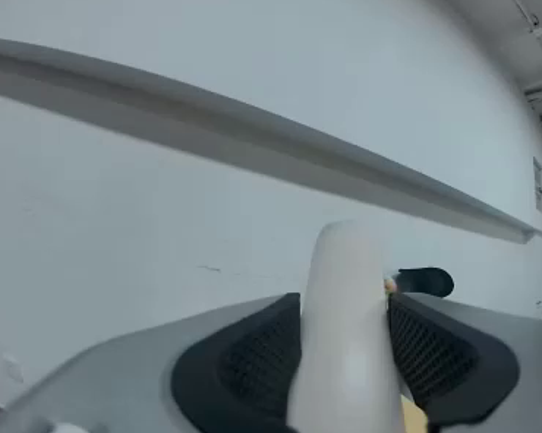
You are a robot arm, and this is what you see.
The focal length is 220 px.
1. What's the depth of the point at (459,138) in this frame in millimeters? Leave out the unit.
862
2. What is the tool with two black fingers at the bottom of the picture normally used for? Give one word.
Grasping
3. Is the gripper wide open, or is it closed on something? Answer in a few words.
Closed on a white object
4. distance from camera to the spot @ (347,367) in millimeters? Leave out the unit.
86
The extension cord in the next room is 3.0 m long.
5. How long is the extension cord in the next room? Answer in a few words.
3.0 m long
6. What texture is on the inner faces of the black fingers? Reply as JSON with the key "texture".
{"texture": "crosshatched grid"}
